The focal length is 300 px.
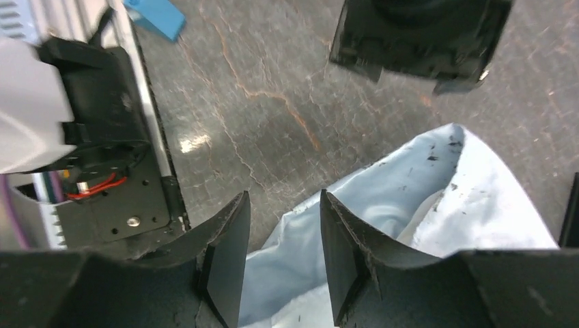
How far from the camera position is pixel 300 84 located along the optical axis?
363 millimetres

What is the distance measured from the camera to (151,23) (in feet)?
1.03

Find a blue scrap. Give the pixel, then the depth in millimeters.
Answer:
[154, 14], 315 millimeters

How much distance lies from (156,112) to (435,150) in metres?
0.31

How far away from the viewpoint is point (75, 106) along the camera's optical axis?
0.17m

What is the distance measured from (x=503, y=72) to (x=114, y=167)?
0.51 meters

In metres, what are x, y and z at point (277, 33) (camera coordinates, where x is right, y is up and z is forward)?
(-0.013, 0.162, 0.361)

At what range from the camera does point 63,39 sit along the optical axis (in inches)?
6.88

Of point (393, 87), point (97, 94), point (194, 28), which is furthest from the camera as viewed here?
point (393, 87)

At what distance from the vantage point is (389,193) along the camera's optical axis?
356mm

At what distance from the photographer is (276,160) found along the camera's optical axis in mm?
350

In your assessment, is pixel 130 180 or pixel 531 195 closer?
pixel 130 180

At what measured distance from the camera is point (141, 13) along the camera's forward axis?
309 mm

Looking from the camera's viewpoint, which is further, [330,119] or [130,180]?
[330,119]

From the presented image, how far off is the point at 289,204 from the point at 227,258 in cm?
26.2

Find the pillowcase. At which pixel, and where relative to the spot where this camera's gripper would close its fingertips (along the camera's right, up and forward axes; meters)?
(383, 198), offset (0.118, -0.024, 0.210)

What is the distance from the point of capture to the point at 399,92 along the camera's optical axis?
1.282 feet

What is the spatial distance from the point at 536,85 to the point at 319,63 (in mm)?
342

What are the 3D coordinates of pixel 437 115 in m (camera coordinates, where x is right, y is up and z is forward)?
(0.204, 0.068, 0.401)
